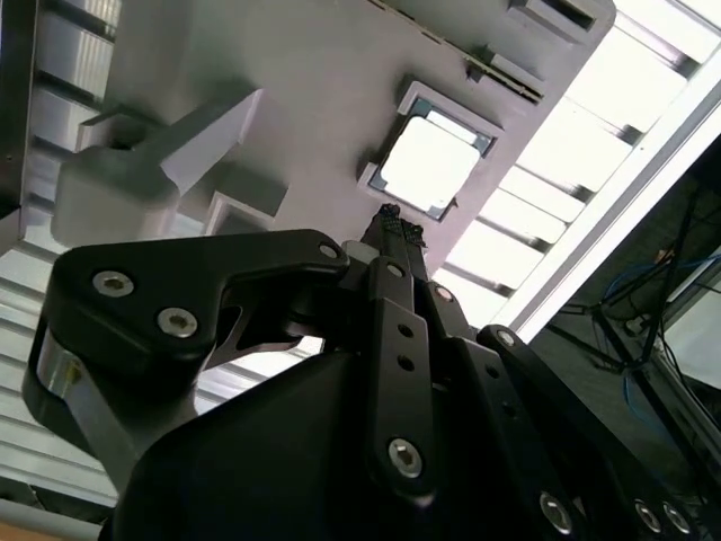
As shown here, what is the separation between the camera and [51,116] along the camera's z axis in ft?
0.83

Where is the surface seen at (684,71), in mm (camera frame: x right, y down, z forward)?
(170, -103, 230)

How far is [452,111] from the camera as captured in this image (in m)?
0.23

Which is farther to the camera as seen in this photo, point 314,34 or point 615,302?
point 615,302

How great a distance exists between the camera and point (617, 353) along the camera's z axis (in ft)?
3.44

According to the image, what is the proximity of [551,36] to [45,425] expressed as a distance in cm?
24.9

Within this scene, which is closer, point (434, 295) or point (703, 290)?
point (434, 295)

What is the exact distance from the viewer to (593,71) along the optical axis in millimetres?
231

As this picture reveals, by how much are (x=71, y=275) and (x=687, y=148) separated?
0.30 m

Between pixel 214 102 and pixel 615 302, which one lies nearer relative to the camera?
pixel 214 102

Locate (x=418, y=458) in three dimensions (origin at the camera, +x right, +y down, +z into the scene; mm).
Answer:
(9, 27, 64)

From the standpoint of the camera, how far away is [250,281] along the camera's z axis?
9.2 cm

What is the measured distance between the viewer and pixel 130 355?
0.07 m

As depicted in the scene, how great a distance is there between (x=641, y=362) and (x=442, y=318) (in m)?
1.07

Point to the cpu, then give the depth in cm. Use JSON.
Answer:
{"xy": [430, 163], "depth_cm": 23.9}

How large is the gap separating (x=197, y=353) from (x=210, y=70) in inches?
8.18

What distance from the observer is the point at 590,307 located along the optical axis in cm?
120.8

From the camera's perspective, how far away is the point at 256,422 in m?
0.07
